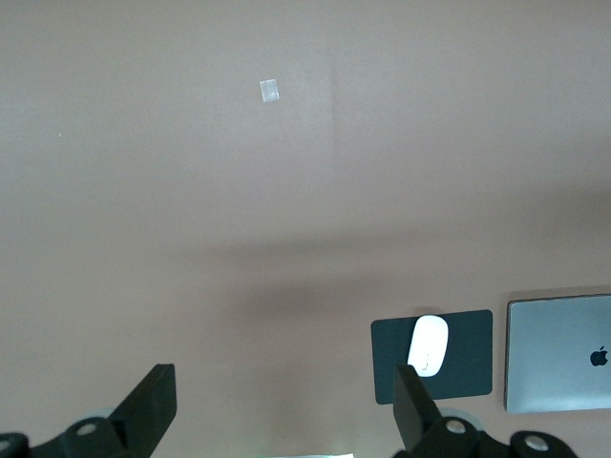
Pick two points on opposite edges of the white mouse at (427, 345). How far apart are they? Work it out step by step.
Actual span ~ 6.1 cm
Endpoints: (410, 342), (446, 350)
Apparent span = sqrt((446 - 410)**2 + (350 - 342)**2) = 37 px
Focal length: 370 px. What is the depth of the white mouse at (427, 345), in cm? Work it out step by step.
Depth = focal length * actual span / apparent span = 370 * 6.1 / 37 = 61.0 cm
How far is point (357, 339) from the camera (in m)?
0.63
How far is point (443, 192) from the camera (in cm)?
57.9
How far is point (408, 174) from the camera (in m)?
0.57
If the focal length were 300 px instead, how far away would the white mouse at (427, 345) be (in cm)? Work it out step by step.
Depth = focal length * actual span / apparent span = 300 * 6.1 / 37 = 49.5 cm
